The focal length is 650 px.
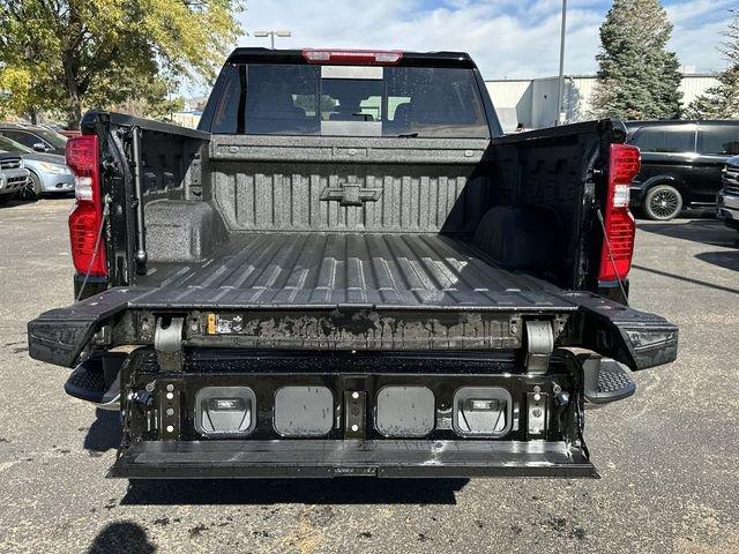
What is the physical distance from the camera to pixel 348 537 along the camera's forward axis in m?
2.92

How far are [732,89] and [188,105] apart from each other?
203ft

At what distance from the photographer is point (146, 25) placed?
2016cm

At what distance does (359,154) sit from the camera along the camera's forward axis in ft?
14.1

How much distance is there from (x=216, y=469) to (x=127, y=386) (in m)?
0.50

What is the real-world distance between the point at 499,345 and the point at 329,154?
217cm

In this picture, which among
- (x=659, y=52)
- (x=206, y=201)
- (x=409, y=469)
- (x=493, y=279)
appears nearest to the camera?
(x=409, y=469)

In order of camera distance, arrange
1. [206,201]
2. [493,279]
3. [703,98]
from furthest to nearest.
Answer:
[703,98]
[206,201]
[493,279]

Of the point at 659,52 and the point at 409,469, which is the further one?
the point at 659,52

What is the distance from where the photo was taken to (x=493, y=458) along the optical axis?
2586 mm

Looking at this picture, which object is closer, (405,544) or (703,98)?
(405,544)

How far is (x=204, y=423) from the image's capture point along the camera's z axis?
2.67m

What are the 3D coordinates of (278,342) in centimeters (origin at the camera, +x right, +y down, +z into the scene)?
(-36, 26, 259)

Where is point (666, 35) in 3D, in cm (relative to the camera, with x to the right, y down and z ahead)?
(1775, -1444, 3853)

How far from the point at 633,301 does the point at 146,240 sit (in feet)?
19.0

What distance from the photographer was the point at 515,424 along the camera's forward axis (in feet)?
8.82

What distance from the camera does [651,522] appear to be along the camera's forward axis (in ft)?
10.0

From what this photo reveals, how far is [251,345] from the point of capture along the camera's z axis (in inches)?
102

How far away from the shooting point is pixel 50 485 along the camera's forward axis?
3.33m

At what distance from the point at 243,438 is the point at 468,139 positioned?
2650 mm

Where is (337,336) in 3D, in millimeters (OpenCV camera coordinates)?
(-127, 238, 2580)

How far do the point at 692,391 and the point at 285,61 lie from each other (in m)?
3.81

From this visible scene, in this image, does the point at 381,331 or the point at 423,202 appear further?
the point at 423,202
